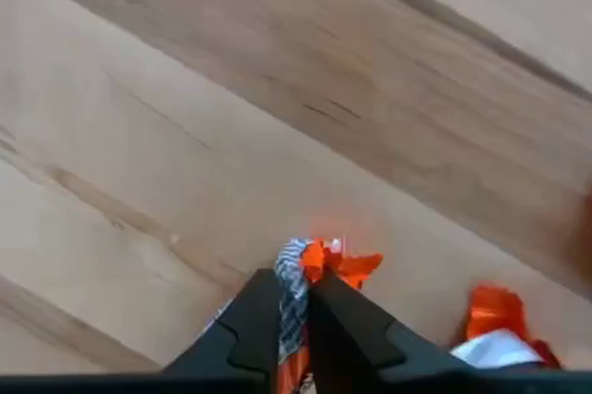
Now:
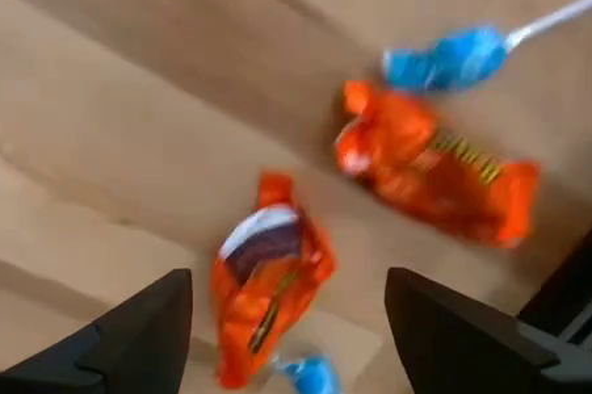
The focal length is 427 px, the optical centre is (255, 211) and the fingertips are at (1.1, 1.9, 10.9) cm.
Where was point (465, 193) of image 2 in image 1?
out of view
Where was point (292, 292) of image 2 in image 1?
out of view
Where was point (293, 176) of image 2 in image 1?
[521, 295]
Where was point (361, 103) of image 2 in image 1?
out of view
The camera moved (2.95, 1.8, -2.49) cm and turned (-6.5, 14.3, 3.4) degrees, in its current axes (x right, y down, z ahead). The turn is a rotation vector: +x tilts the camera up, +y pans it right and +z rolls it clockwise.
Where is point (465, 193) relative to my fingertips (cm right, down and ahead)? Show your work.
Same point in image 1: out of view, so can't triangulate
Estimated depth ~ 14.5 cm
Right of the camera = (x - centre x) * depth / focal length = (465 - 255) * 14.5 / 427 = 7.1 cm
Down from the camera = (y - centre y) * depth / focal length = (193 - 211) * 14.5 / 427 = -0.6 cm
Offset = (right, down, depth) - fingertips = (7.1, -0.6, 14.5) - (1.1, 1.9, 10.9) = (6.0, -2.5, 3.6) cm
Would closing now pinch that exact spot? no
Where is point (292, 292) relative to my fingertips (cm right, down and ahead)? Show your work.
Same point in image 1: out of view, so can't triangulate
Estimated depth ~ 14.7 cm
Right of the camera = (x - centre x) * depth / focal length = (292 - 255) * 14.7 / 427 = 1.3 cm
Down from the camera = (y - centre y) * depth / focal length = (292 - 211) * 14.7 / 427 = 2.8 cm
Offset = (right, down, depth) - fingertips = (1.3, 2.8, 14.7) - (1.1, 1.9, 10.9) = (0.2, 0.9, 3.8) cm
Would closing now pinch that exact spot? no
